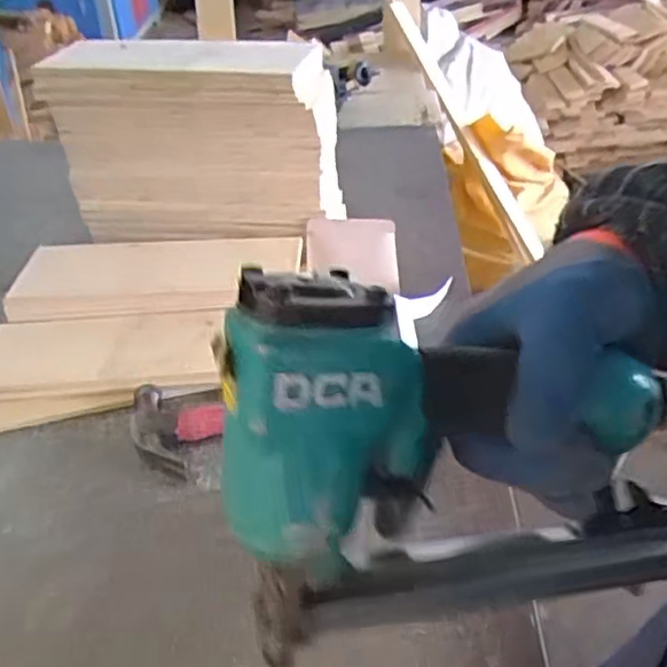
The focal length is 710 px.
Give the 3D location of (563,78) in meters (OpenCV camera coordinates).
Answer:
(0.825, -0.915, 2.544)

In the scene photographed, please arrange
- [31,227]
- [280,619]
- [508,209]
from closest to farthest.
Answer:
[280,619] < [31,227] < [508,209]

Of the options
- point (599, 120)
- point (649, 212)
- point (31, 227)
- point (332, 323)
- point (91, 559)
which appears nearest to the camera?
point (332, 323)

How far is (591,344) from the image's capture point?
11.51 inches

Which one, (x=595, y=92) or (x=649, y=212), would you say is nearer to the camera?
(x=649, y=212)

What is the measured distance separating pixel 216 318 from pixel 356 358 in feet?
2.051

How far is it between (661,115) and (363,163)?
185.3 cm

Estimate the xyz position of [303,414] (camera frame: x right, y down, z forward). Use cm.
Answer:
(-1.0, 2.8, 24.2)

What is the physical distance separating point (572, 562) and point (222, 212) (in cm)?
72.4

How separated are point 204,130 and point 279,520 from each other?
73.6 cm

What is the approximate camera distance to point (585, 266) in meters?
0.294

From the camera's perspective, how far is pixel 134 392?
77.6 cm

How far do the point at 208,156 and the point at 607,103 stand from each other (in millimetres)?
2025

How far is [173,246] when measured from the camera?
0.914 m

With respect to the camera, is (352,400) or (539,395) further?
(539,395)

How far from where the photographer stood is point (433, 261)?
96.5 cm

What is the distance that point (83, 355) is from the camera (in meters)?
0.811

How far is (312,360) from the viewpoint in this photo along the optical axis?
240mm

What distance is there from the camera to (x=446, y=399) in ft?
0.929

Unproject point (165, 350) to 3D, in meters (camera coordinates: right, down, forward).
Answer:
(-0.193, 0.019, 0.815)

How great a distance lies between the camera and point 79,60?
3.042 ft

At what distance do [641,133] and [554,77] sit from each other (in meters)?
0.368

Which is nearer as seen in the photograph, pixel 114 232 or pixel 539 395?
pixel 539 395
